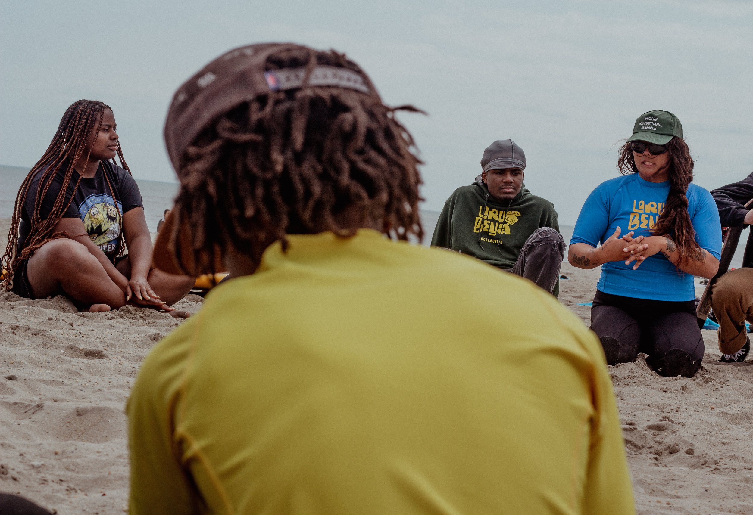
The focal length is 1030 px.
Would you mind estimating how wide the woman with long braids at (649,251) is, in m?
Answer:
0.54 m
